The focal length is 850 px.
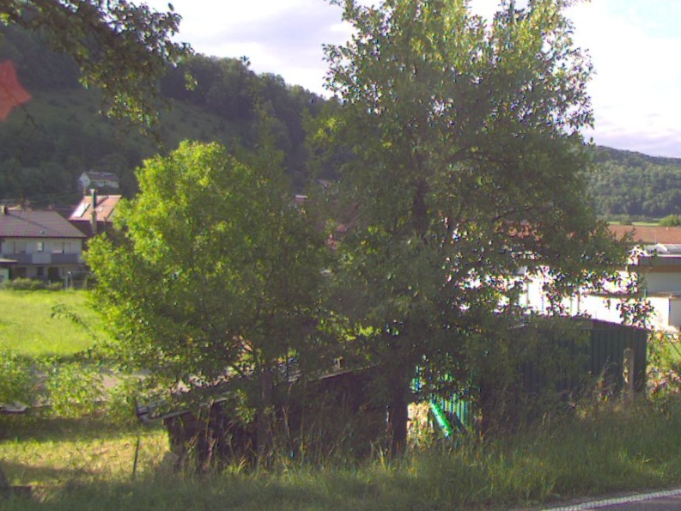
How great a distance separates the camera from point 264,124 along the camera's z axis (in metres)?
7.43

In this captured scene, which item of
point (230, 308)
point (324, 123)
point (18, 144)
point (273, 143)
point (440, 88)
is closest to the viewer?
point (440, 88)

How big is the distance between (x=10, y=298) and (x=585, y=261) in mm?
56135

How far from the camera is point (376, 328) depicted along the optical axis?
847 cm

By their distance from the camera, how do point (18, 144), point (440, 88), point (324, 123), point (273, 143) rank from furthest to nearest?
1. point (18, 144)
2. point (273, 143)
3. point (324, 123)
4. point (440, 88)

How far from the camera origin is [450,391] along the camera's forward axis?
8.75 meters

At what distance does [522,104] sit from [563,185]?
42.2 inches

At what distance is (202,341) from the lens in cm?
770

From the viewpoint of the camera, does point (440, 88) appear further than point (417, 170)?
No

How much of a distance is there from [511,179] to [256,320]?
2.85m

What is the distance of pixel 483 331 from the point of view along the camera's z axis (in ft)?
24.4

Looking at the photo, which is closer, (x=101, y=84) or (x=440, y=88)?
(x=440, y=88)

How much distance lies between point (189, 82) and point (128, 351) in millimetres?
4112

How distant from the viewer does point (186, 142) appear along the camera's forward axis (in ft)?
126

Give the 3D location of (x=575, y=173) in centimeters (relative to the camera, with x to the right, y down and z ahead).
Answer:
(236, -79, 837)

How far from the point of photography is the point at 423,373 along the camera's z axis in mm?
7746

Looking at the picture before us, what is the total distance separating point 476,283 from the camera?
27.5 feet

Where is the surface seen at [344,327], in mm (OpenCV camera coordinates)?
(51, 708, 8575)

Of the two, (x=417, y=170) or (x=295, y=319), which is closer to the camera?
(x=417, y=170)

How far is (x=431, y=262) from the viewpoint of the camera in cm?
805

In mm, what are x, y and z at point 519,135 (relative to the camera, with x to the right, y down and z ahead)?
(1684, -1080, 7849)

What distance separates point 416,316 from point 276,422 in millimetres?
2179

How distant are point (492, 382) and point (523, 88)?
10.1 feet
